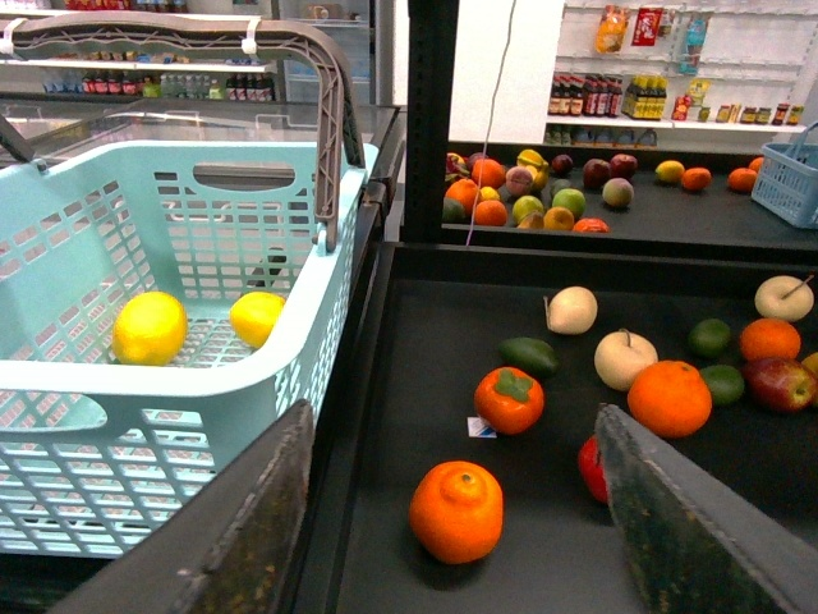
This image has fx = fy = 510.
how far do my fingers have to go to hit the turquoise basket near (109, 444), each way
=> left 14.5 cm, down 9.8 cm, forward 9.3 cm
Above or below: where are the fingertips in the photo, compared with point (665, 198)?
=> below
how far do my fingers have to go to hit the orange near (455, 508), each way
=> right 3.4 cm, down 31.0 cm, forward 23.0 cm
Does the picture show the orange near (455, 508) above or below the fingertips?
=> below
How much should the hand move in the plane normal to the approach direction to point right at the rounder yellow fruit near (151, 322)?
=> left 24.4 cm, down 17.1 cm
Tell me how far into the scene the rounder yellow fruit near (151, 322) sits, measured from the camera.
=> 46.5 cm
